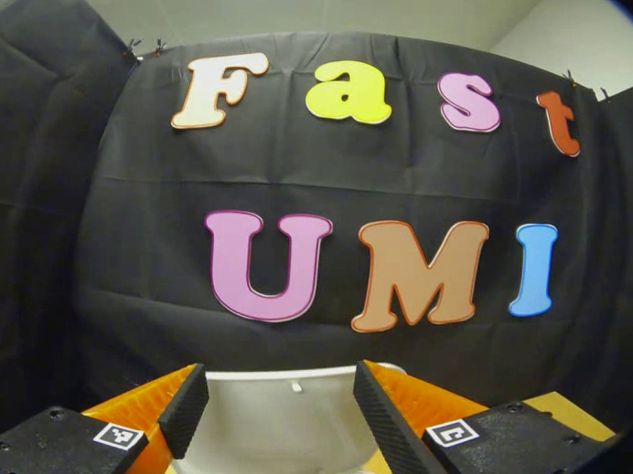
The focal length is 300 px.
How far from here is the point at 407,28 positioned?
4.763 feet

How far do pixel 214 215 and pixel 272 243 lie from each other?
160mm

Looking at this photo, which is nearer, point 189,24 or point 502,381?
point 502,381

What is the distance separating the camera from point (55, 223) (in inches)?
20.86

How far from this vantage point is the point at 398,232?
0.620 metres

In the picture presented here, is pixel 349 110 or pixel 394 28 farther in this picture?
pixel 394 28

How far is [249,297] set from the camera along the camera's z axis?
64.3 centimetres

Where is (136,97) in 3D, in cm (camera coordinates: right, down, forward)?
(-56.5, -51.5, 69.8)

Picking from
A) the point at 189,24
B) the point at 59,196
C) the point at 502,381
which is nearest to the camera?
the point at 59,196

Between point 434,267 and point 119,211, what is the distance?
0.823 metres

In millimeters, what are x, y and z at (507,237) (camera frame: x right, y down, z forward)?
(490, 6, 627)

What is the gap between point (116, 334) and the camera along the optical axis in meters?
0.650

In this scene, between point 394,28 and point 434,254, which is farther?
point 394,28

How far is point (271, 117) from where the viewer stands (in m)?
0.671

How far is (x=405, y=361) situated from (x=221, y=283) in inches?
20.29

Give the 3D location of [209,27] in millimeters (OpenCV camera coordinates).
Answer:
(-692, -1662, 1409)

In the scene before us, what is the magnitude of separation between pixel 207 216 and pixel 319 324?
0.393m

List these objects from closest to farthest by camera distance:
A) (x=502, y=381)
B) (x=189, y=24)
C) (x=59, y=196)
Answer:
(x=59, y=196) < (x=502, y=381) < (x=189, y=24)

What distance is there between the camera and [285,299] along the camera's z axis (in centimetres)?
64.0

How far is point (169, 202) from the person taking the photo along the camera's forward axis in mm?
659

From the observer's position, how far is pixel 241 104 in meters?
0.681

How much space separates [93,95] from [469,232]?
3.633 ft

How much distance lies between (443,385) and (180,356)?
734mm
